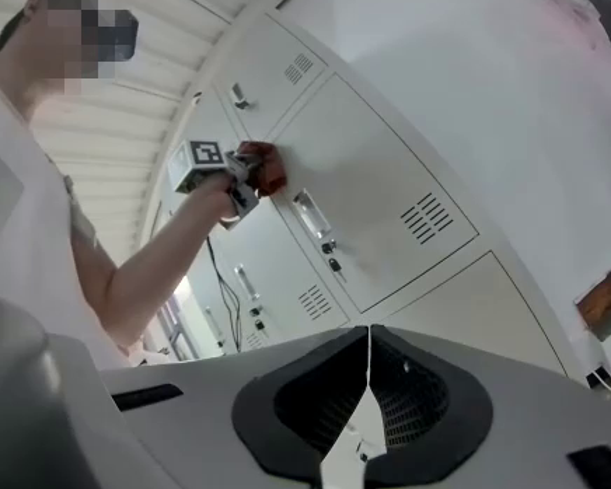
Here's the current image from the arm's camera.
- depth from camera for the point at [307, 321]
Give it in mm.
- about 489 mm
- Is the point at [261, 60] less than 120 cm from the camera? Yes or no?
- yes
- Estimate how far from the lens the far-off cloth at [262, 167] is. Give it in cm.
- about 46.2 cm
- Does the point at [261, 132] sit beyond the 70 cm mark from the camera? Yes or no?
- no
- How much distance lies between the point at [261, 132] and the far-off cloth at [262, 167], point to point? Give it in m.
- about 0.114 m
